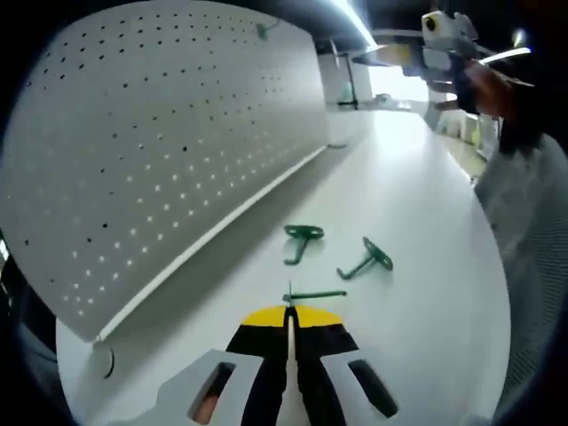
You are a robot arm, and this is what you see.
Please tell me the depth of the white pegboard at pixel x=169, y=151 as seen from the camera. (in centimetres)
17.6 centimetres.
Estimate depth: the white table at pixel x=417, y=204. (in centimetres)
22.3 centimetres.
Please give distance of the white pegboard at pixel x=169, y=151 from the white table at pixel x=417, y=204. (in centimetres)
33.1 centimetres.
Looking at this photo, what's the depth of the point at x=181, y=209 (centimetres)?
20.7 centimetres.
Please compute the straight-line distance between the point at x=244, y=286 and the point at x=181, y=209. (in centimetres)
12.1 centimetres.
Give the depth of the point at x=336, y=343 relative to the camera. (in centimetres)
6.1 centimetres.
